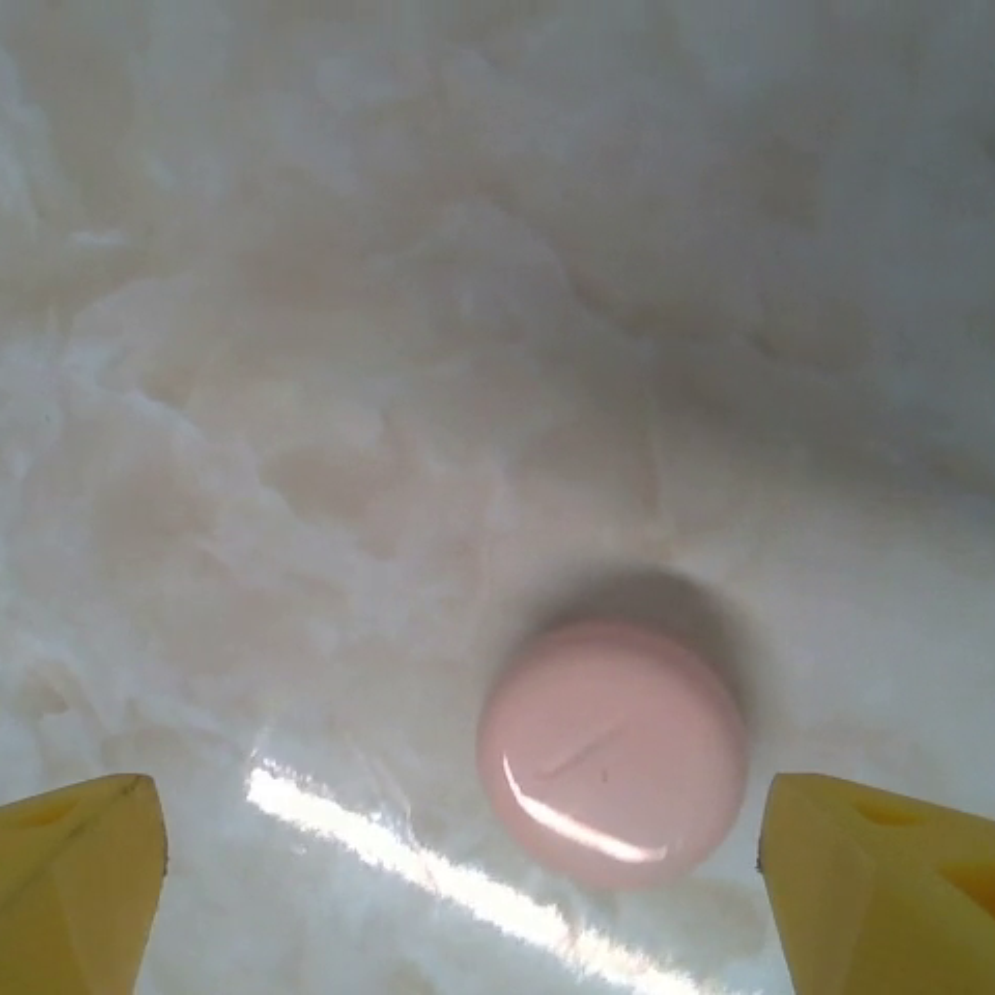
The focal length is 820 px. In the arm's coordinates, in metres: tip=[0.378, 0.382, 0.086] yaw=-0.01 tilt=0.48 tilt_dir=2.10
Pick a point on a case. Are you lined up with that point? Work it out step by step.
Case: pixel (614, 751)
Where the gripper would land: (542, 687)
Offset right in the picture: about 0.013 m
Offset up in the picture: about -0.011 m
Picture right, in the arm's axes = (cos(yaw), sin(yaw)) = (cos(-0.01), sin(-0.01)) = (1.000, -0.010)
Picture up, in the arm's axes = (-sin(yaw), cos(yaw)) = (0.010, 1.000)
Move = offset right * picture right + offset up * picture up = 0.013 * (1.000, -0.010) + (-0.011) * (0.010, 1.000) = (0.013, -0.011) m
Goal = tip + move = (0.378, 0.382) + (0.013, -0.011) = (0.391, 0.371) m
Distance to move = sqrt(0.013^2 + (-0.011)^2) = 0.017 m
Lined up (within 0.02 m)? 0.017 < 0.02, so yes
